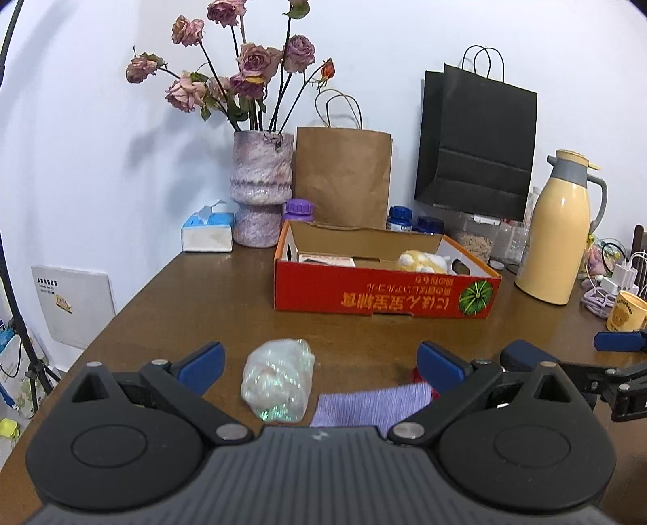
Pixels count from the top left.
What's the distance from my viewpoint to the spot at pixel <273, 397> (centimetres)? 20.4 centimetres
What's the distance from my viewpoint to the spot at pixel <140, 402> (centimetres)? 8.0 centimetres
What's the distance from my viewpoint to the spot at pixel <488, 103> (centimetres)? 51.7 centimetres
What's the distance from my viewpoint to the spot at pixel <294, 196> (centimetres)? 65.9 centimetres
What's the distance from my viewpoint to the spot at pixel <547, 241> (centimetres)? 47.0 centimetres
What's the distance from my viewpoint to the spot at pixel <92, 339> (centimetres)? 82.1 centimetres
